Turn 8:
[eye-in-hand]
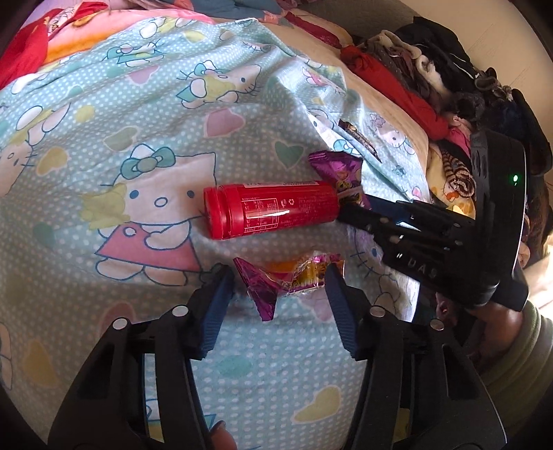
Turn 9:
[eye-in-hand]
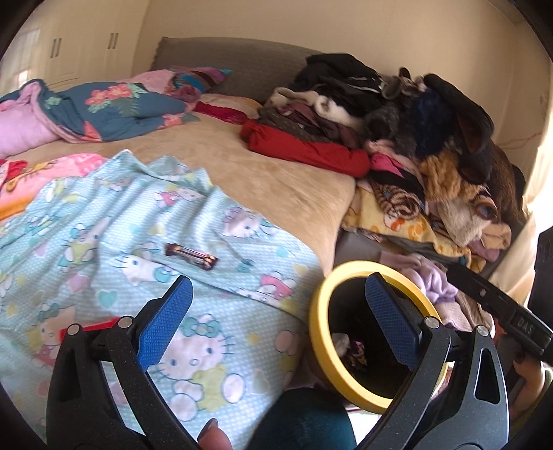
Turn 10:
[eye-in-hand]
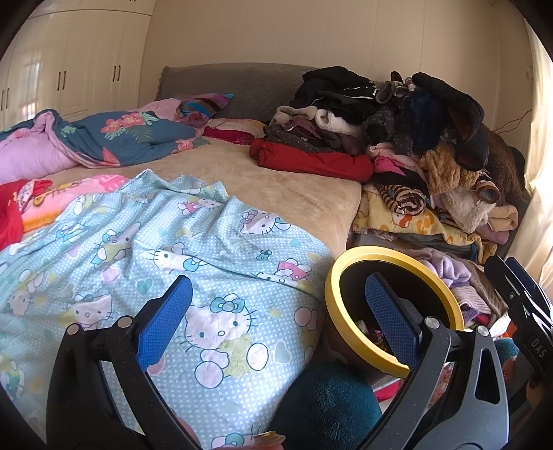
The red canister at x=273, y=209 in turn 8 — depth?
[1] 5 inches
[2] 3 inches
[1] 5 inches
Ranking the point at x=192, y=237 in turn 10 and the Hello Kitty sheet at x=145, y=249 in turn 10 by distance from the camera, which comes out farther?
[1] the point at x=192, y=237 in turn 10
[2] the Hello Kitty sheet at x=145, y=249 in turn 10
[1] the point at x=192, y=237 in turn 10
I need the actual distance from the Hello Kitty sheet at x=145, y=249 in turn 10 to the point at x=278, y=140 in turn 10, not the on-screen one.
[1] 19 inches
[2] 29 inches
[2] 29 inches
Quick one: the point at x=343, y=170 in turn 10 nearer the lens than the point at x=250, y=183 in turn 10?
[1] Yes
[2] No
[2] No
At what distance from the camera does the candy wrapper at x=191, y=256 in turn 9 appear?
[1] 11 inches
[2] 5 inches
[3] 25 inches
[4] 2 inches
[1] 11 inches
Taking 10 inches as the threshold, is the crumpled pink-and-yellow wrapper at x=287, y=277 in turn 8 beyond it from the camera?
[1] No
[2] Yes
[1] No
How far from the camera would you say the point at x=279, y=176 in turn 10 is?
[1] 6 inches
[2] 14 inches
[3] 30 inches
[3] 30 inches
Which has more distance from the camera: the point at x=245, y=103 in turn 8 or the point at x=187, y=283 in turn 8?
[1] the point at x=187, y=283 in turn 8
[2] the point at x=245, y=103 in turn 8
[2] the point at x=245, y=103 in turn 8
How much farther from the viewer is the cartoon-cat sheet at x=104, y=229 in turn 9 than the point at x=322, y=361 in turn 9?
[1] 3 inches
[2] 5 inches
[1] 3 inches
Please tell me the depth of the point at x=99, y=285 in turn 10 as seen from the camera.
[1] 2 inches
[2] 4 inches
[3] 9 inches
[3] 9 inches
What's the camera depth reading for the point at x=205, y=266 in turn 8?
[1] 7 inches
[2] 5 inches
[2] 5 inches
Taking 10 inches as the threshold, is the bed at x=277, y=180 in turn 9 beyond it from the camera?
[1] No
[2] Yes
[2] Yes
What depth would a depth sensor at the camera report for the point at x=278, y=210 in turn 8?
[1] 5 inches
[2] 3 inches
[1] 5 inches
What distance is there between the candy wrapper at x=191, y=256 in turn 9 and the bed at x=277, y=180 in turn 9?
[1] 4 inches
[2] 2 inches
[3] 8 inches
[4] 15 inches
[4] 15 inches
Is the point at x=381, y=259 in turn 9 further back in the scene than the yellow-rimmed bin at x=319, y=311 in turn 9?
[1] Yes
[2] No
[1] Yes
